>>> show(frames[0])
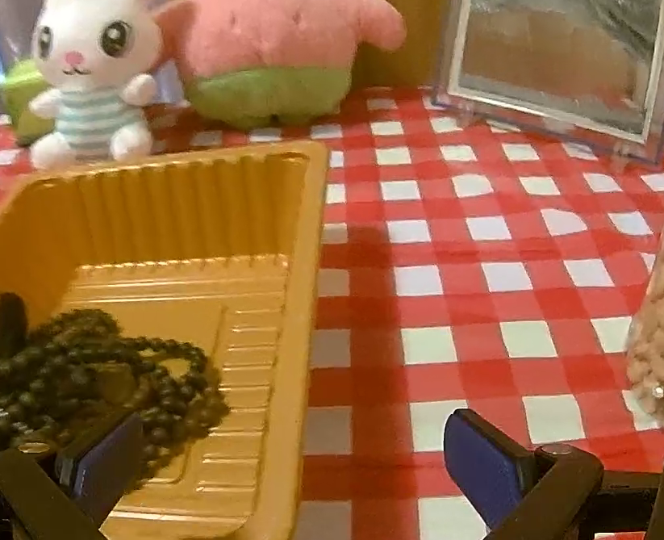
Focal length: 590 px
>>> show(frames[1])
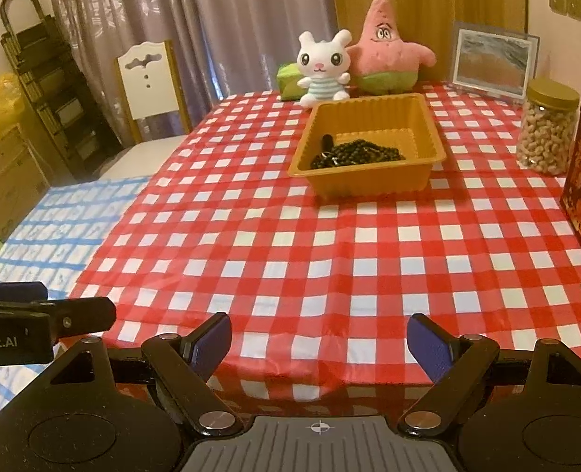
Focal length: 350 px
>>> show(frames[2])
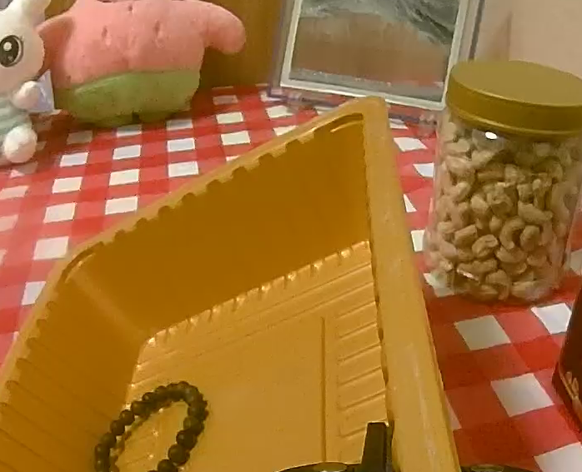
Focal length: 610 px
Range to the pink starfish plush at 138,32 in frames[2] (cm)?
Approx. 57.2 cm.
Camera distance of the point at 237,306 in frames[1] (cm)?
Approx. 37.8 cm.
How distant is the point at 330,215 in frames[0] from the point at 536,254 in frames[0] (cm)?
Approx. 14.0 cm.
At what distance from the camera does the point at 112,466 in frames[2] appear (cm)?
Approx. 24.8 cm.
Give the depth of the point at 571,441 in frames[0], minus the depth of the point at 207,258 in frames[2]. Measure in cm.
-5.9 cm.
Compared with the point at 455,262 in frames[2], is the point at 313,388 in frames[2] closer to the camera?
Yes.
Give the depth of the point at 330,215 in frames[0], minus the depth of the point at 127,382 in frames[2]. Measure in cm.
11.3 cm.
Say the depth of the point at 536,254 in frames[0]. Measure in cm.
Approx. 35.9 cm.
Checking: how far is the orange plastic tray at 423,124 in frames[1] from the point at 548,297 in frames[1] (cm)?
Approx. 33.0 cm.
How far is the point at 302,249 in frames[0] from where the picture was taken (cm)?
Approx. 26.0 cm.
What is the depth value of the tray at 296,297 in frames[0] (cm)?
Approx. 23.3 cm.
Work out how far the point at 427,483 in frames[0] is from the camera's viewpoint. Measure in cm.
Approx. 23.6 cm.
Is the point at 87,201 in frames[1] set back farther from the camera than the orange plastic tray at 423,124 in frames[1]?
Yes.
